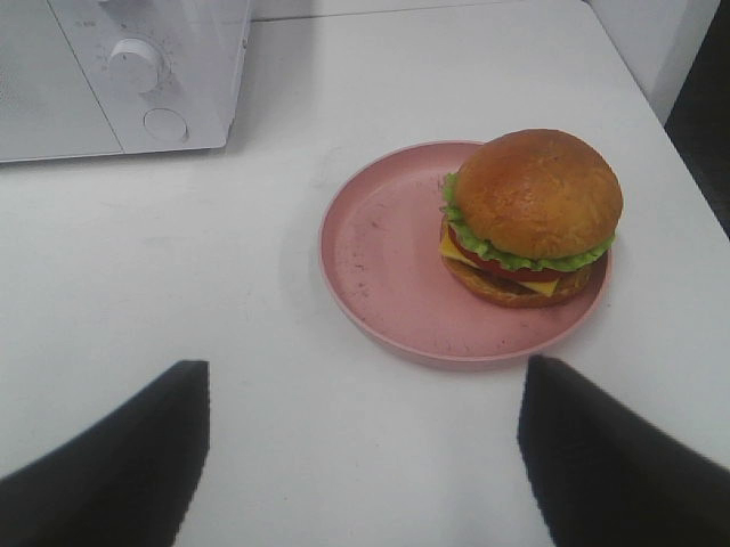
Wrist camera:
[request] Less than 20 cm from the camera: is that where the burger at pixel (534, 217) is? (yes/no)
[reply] No
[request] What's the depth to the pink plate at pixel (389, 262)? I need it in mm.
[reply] Somewhere near 441 mm.
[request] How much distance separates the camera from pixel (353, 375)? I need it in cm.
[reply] It's about 38.5 cm away.
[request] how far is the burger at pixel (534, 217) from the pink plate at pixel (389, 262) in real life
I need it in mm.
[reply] That's roughly 132 mm.
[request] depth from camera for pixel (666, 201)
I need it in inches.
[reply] 18.5 in from the camera.
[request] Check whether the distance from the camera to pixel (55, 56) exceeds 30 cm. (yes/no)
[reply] Yes
